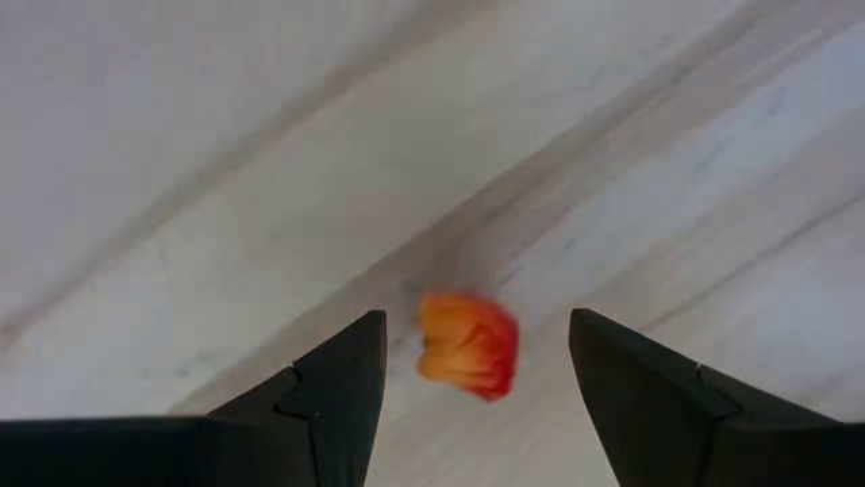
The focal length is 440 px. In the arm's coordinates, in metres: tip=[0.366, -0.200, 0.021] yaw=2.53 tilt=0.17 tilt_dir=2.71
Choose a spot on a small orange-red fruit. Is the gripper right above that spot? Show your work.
Small orange-red fruit: at (468, 344)
Going straight down, the gripper lands at: (467, 307)
Offset right in the picture ≈ -0.001 m
Offset up in the picture ≈ -0.007 m
Picture right, in the arm's axes = (cos(yaw), sin(yaw)) = (cos(2.53), sin(2.53)) = (-0.819, 0.574)
Picture up, in the arm's axes = (-sin(yaw), cos(yaw)) = (-0.574, -0.819)
Move = offset right × picture right + offset up × picture up = -0.001 × (-0.819, 0.574) + (-0.007) × (-0.574, -0.819) = (0.005, 0.005) m
Target = tip + move = (0.366, -0.200) + (0.005, 0.005) = (0.371, -0.195) m
Distance to move = √(0.005² + 0.005²) = 0.007 m
Lined up (within 0.02 m)? 0.007 < 0.02, so yes
